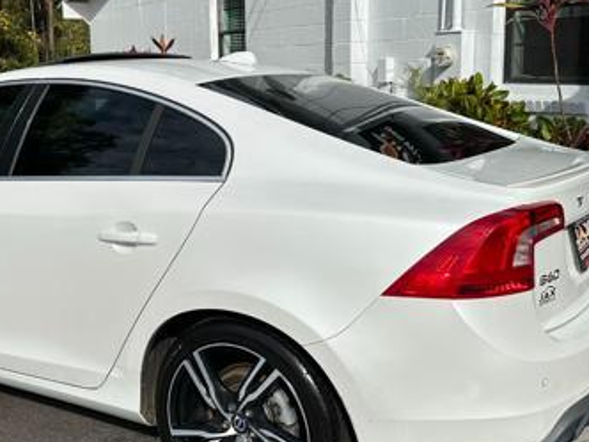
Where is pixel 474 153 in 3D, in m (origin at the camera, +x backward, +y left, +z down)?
(-3.26, -0.65, -0.25)

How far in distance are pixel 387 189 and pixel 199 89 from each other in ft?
2.81

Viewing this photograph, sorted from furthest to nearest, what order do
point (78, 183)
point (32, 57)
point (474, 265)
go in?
point (32, 57) > point (78, 183) > point (474, 265)

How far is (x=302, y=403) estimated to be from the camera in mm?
2736

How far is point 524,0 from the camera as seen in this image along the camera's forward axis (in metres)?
7.13

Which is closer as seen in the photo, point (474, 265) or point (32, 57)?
point (474, 265)

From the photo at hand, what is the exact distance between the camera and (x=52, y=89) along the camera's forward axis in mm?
3476

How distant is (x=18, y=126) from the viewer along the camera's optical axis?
11.4 ft

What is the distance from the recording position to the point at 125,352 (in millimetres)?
3098

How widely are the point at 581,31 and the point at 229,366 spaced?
5.14 meters

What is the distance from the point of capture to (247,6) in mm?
10640

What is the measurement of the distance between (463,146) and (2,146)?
1.85 meters

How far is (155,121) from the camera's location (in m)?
3.16

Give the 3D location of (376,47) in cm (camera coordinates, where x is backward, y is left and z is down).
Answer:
(-881, -82, -175)

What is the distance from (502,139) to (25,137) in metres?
1.95

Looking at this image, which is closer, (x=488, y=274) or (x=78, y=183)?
(x=488, y=274)

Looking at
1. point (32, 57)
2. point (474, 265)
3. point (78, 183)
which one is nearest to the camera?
point (474, 265)

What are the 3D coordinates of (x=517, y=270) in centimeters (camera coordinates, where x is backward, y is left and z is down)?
(-263, -65, 15)

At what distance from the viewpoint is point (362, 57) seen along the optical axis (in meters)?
8.89

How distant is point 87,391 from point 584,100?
16.5ft

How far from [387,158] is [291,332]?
65 centimetres

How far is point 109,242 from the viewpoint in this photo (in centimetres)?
307
